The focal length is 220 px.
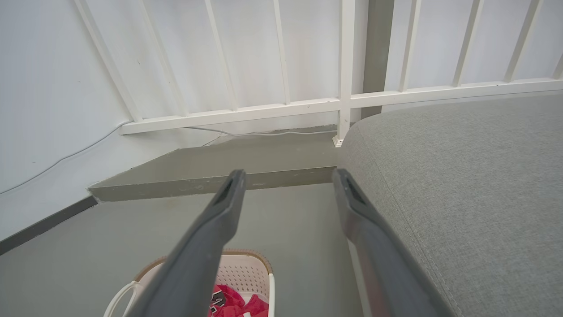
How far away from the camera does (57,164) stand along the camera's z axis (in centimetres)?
73.7

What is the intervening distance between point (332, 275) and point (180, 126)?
2.358ft

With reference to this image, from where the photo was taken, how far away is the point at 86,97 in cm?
73.5

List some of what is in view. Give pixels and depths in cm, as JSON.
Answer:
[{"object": "laundry basket", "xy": [245, 268], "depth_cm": 46.4}]

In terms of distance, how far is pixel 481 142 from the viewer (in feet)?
0.99

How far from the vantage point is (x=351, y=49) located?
2.239ft

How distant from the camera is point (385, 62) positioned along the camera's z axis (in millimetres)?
878

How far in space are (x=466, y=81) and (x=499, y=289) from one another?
0.88 m

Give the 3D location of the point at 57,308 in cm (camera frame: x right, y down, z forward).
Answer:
(-58.7, 39.2, 52.7)

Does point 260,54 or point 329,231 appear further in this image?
point 260,54

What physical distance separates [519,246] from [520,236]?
1.2 centimetres

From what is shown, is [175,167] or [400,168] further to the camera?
[175,167]

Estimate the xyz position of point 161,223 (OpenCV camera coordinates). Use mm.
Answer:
(-408, 223, 737)

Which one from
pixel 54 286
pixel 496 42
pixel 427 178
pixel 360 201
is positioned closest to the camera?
pixel 360 201

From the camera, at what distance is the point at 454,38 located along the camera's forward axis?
0.74m

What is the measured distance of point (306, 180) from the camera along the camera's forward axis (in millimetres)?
790

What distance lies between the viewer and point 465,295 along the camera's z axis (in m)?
0.18

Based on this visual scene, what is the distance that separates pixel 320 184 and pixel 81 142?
88.1 cm
